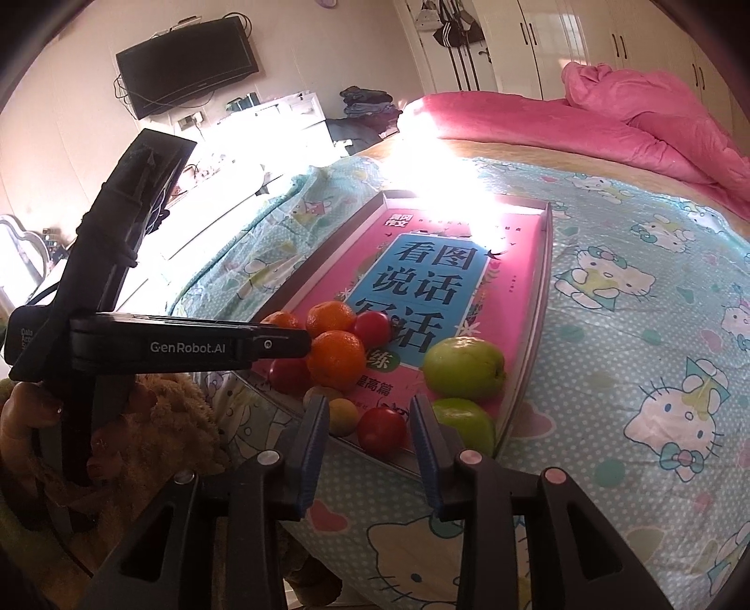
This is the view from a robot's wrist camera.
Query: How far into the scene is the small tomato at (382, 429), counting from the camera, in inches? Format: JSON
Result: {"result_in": 5.8}
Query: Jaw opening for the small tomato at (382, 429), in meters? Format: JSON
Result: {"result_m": 0.028}
